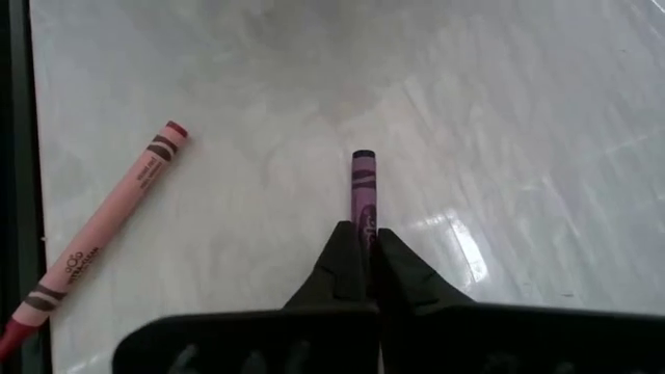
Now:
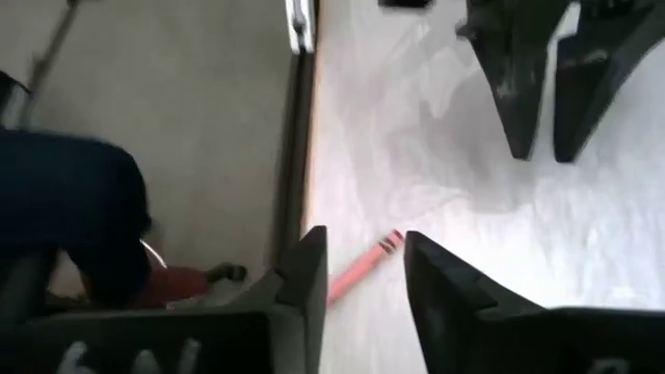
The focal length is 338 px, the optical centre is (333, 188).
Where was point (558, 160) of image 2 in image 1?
out of view
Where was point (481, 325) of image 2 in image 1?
on the gripper
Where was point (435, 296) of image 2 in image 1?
on the gripper
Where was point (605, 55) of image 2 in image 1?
out of view
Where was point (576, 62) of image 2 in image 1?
out of view
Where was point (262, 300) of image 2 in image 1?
on the gripper
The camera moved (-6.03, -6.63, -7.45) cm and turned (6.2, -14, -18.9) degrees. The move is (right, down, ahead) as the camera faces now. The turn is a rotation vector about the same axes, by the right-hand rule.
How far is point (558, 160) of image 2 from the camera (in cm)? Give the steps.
Match in image 1: out of view, so can't triangulate
Estimated depth ≈ 21.2 cm
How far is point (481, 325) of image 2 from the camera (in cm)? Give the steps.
Match in image 1: it moves with the camera, so can't triangulate
Estimated depth ≈ 5.9 cm
